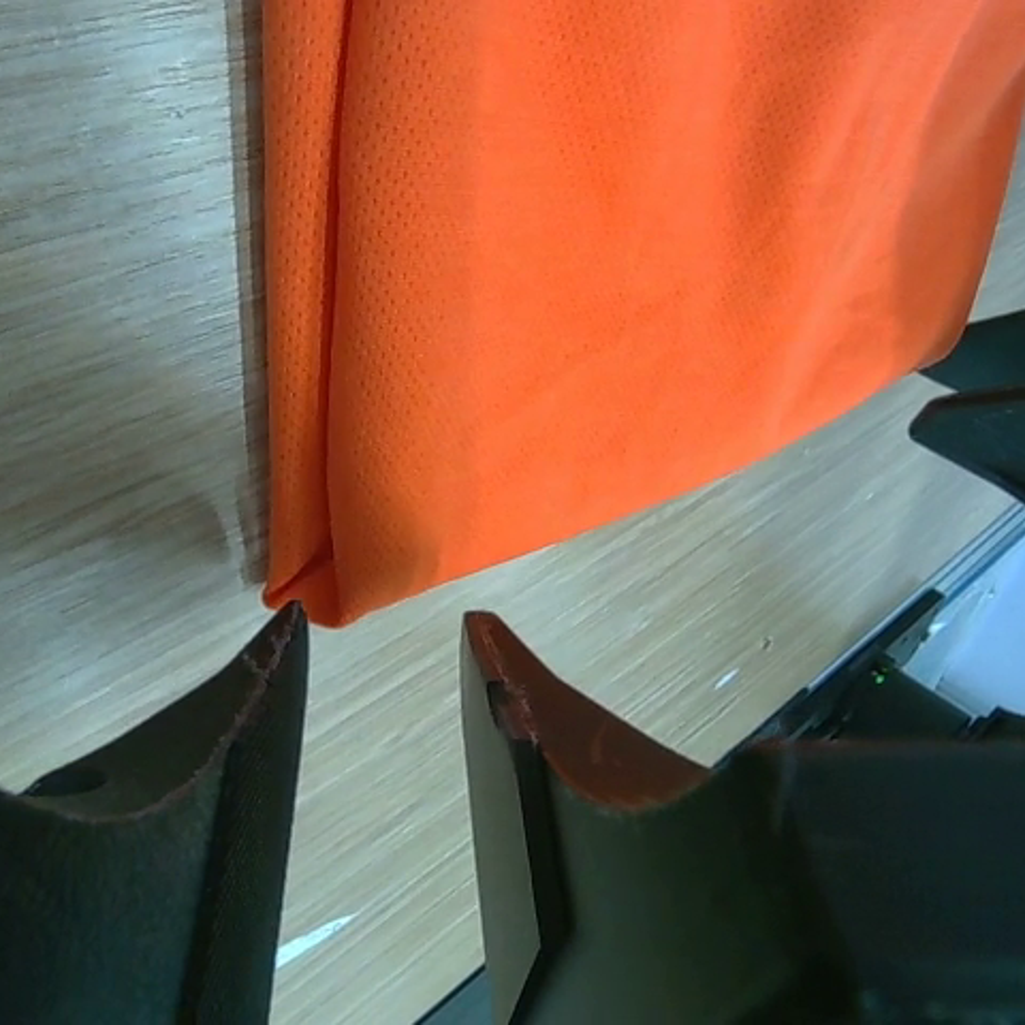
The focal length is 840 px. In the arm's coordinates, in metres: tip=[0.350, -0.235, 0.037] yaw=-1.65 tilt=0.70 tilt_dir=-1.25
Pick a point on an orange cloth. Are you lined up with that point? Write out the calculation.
Orange cloth: at (598, 246)
Where the gripper would land if it went straight down: (374, 606)
Error right in the picture ~ 0.053 m
Error up in the picture ~ 0.054 m
Picture right, in the arm's axes = (cos(yaw), sin(yaw)) = (cos(-1.65), sin(-1.65)) = (-0.079, -0.997)
Picture up, in the arm's axes = (-sin(yaw), cos(yaw)) = (0.997, -0.079)
Move = error right * picture right + error up * picture up = 0.053 * (-0.079, -0.997) + 0.054 * (0.997, -0.079) = (0.050, -0.057) m
Goal = tip + move = (0.350, -0.235) + (0.050, -0.057) = (0.400, -0.292) m
Distance to move = sqrt(0.050**2 + (-0.057)**2) = 0.076 m
Lined up (within 0.02 m)? 0.076 >= 0.02, so no
